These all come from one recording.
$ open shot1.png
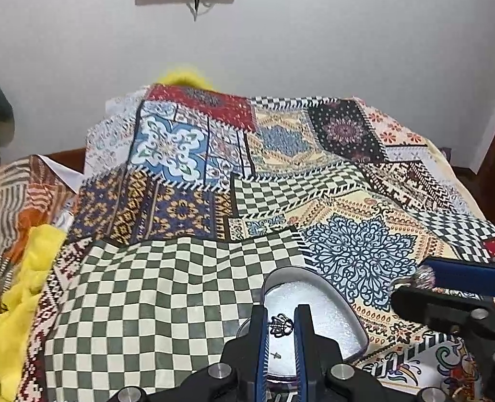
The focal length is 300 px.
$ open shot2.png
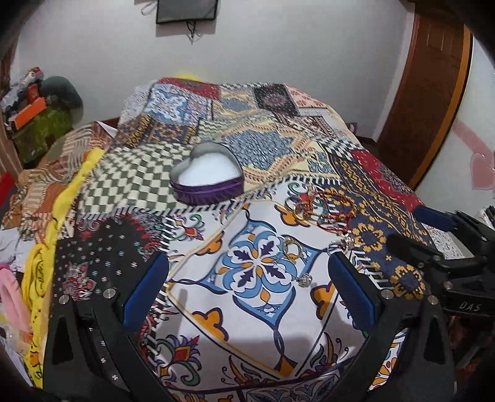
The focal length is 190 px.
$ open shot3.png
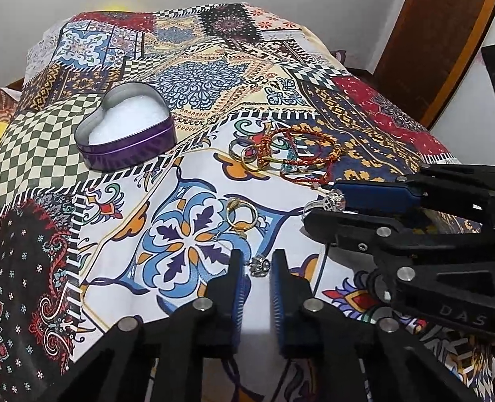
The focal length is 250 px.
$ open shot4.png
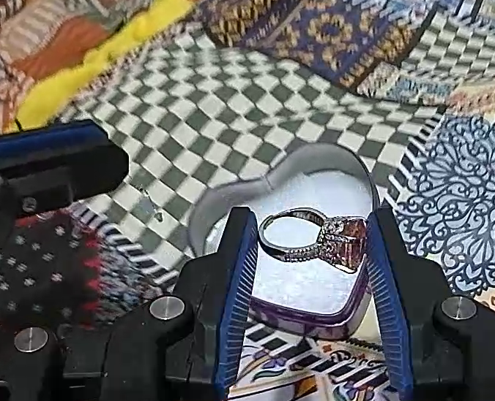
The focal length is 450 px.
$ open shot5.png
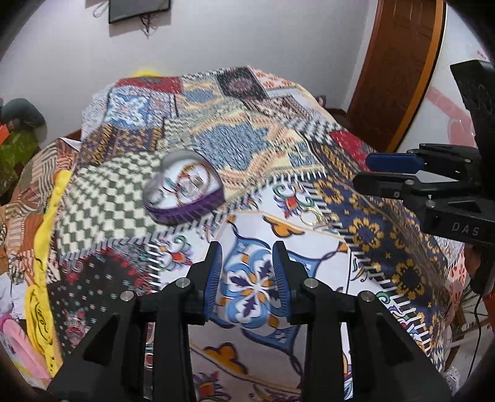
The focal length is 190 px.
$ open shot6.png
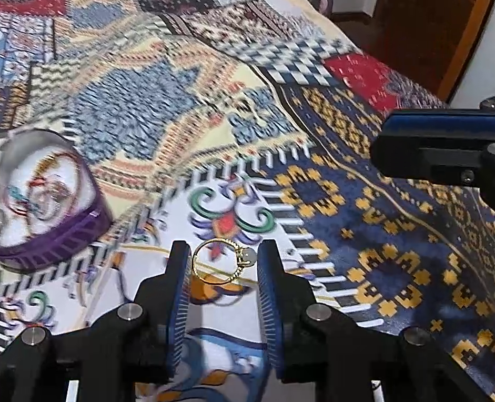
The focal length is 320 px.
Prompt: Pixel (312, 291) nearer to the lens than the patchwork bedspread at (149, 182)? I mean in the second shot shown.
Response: yes

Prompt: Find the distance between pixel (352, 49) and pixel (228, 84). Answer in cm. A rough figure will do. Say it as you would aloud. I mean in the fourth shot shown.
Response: twelve centimetres

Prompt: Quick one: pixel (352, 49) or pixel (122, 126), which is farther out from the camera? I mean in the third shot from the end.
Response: pixel (352, 49)

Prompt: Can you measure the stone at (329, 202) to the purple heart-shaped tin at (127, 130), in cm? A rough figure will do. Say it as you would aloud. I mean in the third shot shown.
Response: eighteen centimetres

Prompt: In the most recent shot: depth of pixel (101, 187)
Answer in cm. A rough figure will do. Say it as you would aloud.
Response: twenty-two centimetres

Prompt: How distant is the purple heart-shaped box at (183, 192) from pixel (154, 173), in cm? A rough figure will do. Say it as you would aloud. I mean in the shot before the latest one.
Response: eight centimetres

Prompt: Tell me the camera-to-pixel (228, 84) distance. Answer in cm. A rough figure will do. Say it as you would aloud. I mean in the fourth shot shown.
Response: thirty-two centimetres

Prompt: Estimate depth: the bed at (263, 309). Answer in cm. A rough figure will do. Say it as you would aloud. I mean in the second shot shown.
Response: twelve centimetres

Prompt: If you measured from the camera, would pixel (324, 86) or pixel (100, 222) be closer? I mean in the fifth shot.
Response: pixel (100, 222)

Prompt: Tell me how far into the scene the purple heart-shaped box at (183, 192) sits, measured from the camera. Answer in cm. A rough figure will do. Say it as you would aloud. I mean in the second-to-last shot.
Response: twenty-two centimetres

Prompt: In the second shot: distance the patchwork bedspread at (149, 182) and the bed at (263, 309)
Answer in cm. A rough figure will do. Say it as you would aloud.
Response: twenty-four centimetres

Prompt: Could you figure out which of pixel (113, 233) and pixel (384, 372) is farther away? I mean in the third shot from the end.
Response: pixel (113, 233)

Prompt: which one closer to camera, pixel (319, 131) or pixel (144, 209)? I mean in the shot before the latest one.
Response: pixel (144, 209)

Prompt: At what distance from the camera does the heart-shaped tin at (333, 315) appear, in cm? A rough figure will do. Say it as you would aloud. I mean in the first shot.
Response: twenty-one centimetres

